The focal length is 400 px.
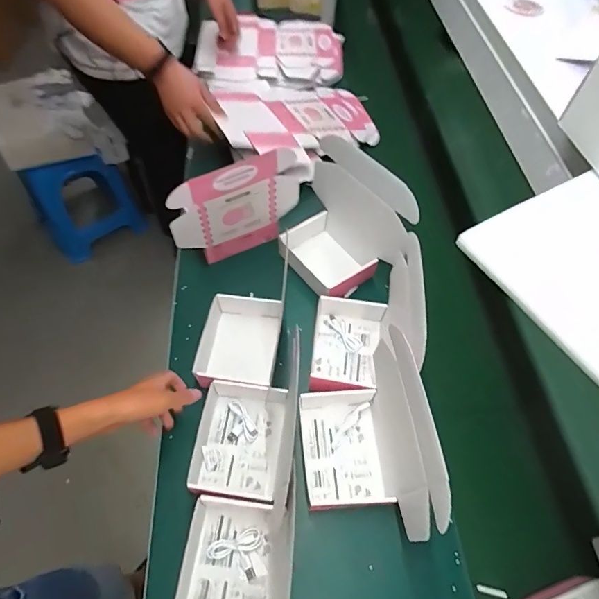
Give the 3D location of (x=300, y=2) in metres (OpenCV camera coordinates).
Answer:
(0.003, -0.950, 1.294)

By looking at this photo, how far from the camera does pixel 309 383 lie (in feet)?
2.092

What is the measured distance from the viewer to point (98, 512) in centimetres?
100.8

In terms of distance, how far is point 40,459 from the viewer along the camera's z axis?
0.446 meters

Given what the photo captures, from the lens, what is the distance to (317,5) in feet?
4.258

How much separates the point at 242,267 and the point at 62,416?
0.445 meters

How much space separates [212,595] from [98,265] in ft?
4.797

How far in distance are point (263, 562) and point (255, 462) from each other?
5.18 inches

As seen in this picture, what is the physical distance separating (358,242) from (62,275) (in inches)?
53.04

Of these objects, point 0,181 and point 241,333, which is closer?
point 241,333

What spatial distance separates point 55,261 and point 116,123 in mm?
683

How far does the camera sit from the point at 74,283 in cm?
169.2

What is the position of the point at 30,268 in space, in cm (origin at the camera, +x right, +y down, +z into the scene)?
(-109.2, -12.5, 161.3)

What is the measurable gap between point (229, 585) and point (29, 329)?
163.2cm

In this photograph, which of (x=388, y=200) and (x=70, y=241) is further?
(x=70, y=241)

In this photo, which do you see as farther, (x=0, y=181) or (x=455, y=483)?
(x=0, y=181)

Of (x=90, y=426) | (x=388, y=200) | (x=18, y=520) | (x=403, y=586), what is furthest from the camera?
(x=18, y=520)

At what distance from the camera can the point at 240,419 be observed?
63.3 cm

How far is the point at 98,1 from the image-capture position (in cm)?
80.1

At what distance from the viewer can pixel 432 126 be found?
4.188 feet

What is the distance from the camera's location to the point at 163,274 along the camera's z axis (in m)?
1.755

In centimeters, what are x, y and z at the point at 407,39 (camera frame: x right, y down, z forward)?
(34.1, -82.1, 128.3)

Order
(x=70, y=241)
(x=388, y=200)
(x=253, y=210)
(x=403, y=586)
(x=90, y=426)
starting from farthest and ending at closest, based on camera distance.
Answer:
(x=70, y=241) → (x=253, y=210) → (x=388, y=200) → (x=403, y=586) → (x=90, y=426)
